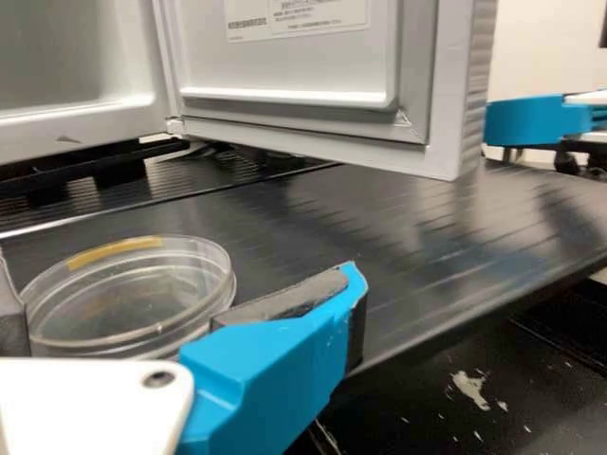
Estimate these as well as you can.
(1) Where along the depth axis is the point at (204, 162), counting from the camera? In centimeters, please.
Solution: 47.0 centimeters.
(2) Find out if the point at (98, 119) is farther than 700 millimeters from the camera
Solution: Nope.
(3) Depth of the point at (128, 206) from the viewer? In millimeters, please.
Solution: 349 millimeters from the camera.
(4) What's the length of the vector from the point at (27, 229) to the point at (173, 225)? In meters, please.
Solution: Just about 0.106 meters.
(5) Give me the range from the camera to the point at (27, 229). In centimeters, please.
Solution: Its depth is about 30.9 centimeters.
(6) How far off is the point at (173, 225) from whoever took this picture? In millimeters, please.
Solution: Looks like 304 millimeters.
